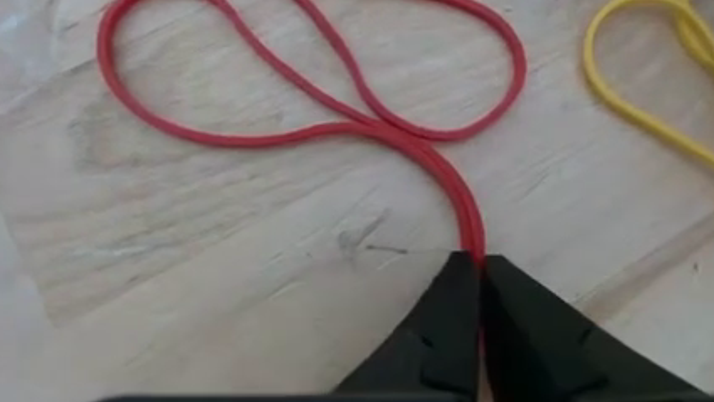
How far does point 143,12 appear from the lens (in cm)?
11.3

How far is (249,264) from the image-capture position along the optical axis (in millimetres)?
102

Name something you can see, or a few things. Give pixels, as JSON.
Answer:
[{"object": "red rubber band", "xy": [341, 46]}]

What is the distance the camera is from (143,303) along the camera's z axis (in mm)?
102

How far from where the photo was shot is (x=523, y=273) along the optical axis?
0.310ft

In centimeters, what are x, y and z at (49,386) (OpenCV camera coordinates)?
(-5.5, 3.3, 10.6)

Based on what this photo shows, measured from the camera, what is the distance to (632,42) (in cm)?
10.6

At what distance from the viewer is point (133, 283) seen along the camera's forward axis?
4.06 inches

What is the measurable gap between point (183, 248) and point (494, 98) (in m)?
0.07

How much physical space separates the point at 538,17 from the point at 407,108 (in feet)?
0.11

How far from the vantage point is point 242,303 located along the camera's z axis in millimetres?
101

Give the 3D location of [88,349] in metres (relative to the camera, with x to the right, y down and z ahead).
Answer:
(-0.047, 0.026, 0.104)

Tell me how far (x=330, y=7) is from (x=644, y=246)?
78 mm

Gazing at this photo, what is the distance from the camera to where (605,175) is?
0.10m
